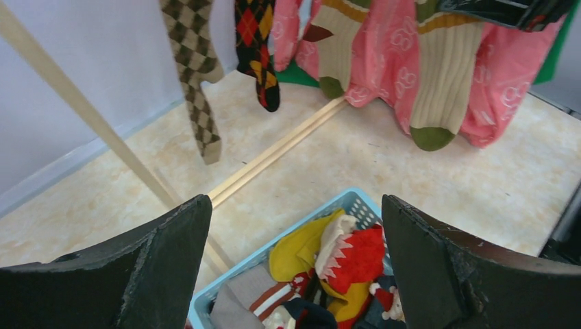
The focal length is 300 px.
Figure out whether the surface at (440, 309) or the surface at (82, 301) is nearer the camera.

the surface at (82, 301)

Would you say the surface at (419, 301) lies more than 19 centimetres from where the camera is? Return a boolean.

false

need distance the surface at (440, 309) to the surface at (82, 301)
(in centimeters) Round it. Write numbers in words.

nine centimetres

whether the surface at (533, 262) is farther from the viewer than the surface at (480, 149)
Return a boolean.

false

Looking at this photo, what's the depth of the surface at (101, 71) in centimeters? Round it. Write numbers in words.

fifty-three centimetres

